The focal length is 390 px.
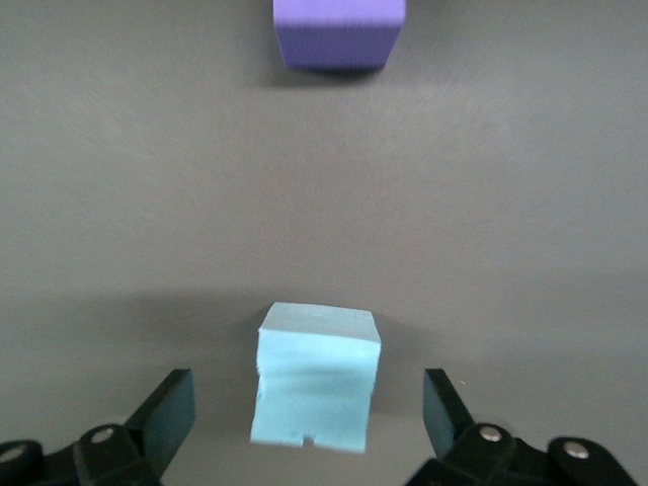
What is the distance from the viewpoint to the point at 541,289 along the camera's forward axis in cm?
25.6

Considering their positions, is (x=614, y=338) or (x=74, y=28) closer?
(x=74, y=28)

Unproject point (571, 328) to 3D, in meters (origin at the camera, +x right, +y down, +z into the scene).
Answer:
(0.163, 0.056, 0.258)

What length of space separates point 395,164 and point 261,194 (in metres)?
0.086

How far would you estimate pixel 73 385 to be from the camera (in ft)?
0.835

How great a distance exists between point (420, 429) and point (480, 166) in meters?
0.178

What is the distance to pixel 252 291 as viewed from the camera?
0.251 meters

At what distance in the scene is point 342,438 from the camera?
186mm

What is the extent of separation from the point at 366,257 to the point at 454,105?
110 millimetres

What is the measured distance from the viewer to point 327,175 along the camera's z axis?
24.6 centimetres

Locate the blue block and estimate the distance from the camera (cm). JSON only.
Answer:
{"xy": [315, 378], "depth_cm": 18.3}

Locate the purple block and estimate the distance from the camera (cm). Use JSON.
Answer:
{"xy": [340, 31], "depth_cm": 19.5}

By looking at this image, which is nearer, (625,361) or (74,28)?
(74,28)

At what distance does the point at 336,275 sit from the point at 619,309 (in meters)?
0.189

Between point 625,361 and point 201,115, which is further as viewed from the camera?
point 625,361

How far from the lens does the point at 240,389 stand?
0.843 feet

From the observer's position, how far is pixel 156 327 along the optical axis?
25.2cm

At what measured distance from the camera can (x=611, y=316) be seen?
0.847ft

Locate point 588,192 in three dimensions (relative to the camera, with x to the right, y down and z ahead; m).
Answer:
(0.169, -0.033, 0.250)
